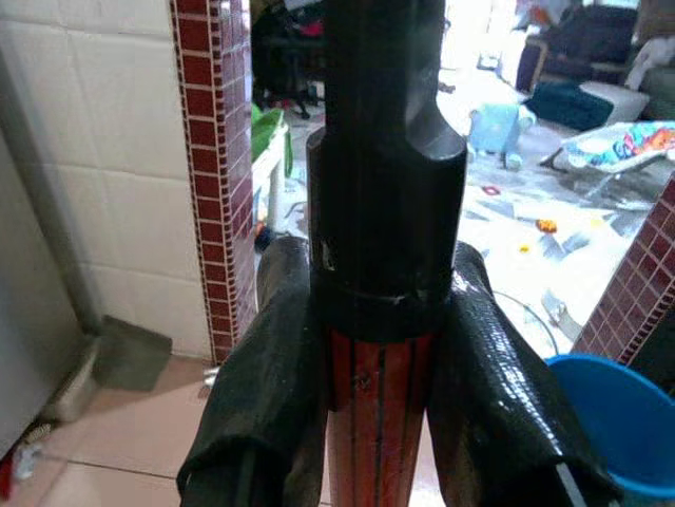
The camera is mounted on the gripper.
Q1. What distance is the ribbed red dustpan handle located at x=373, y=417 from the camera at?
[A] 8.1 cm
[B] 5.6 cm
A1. [A] 8.1 cm

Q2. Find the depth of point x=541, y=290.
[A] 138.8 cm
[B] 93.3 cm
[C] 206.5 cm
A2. [A] 138.8 cm

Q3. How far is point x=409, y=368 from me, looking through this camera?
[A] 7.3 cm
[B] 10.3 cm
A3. [A] 7.3 cm

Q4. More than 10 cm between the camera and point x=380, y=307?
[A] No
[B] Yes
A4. [A] No

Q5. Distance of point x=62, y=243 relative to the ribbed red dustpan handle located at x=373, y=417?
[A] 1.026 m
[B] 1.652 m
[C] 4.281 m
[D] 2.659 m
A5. [A] 1.026 m

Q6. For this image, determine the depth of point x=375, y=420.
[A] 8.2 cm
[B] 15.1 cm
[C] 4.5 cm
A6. [A] 8.2 cm

